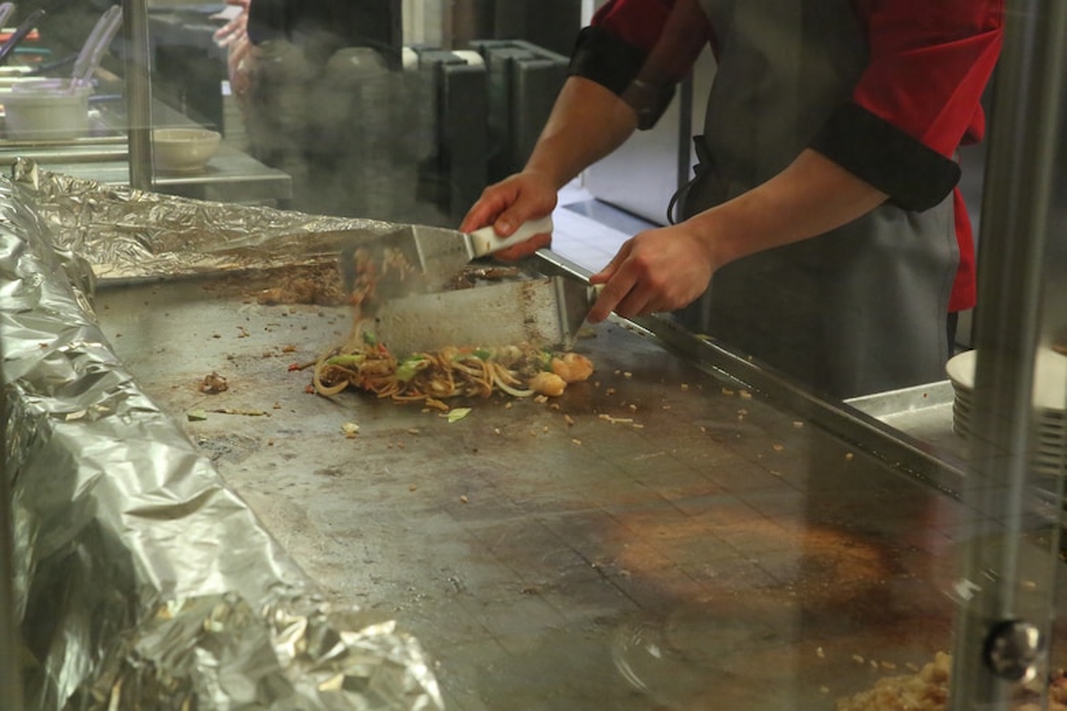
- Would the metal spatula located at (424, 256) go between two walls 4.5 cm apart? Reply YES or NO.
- NO
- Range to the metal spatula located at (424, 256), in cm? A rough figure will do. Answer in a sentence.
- The distance from the camera to the metal spatula located at (424, 256) is 269 cm.
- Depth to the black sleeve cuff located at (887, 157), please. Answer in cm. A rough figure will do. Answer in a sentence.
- The z-distance from the camera to the black sleeve cuff located at (887, 157) is 254 cm.
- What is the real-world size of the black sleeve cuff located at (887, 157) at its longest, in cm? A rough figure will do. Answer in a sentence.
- The longest visible dimension of the black sleeve cuff located at (887, 157) is 19 cm.
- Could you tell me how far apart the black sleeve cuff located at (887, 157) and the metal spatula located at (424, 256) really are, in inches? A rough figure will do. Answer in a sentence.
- Measured point to point, the black sleeve cuff located at (887, 157) and the metal spatula located at (424, 256) are 26 in apart.
